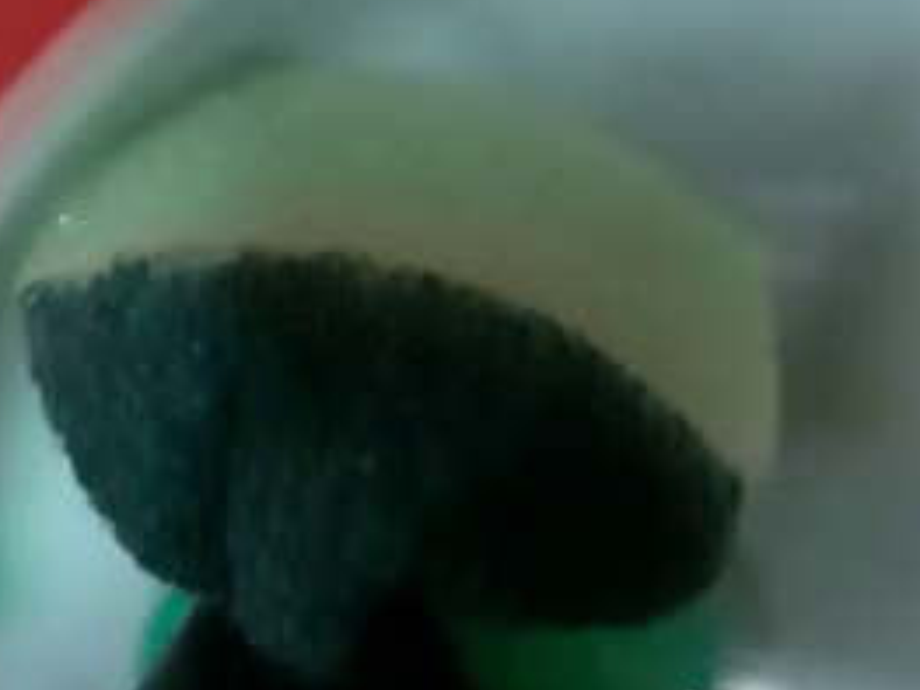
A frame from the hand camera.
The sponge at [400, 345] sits 89 mm from the camera.
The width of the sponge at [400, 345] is 45 mm.
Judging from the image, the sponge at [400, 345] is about 67 mm long.
